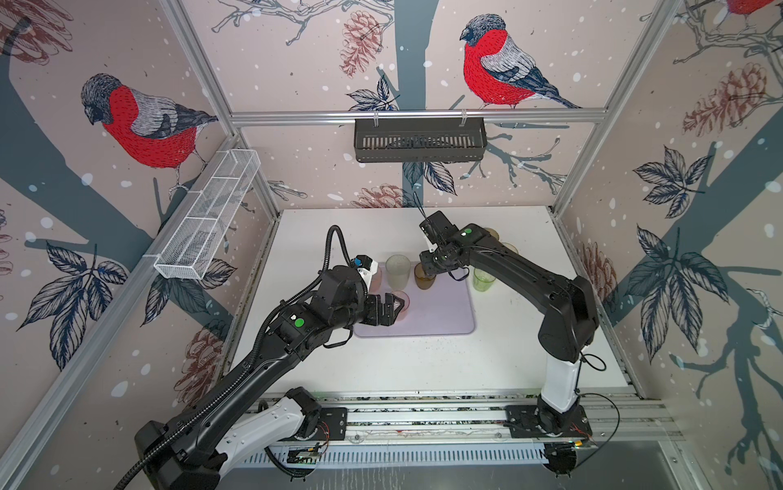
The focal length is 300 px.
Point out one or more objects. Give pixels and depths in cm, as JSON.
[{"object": "aluminium frame top rail", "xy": [235, 114], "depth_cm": 93.7}, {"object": "white wire mesh shelf", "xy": [187, 253], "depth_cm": 71.0}, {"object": "black hanging wire basket", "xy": [374, 142], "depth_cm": 94.7}]
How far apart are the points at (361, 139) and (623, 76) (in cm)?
78.7
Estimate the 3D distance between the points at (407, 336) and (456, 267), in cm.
26.9
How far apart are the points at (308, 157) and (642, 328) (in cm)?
117.6
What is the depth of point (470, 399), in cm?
80.1
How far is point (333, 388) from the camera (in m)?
0.81
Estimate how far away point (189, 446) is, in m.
0.39
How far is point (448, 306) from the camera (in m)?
0.94
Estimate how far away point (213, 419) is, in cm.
40.6
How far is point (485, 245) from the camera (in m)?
0.59
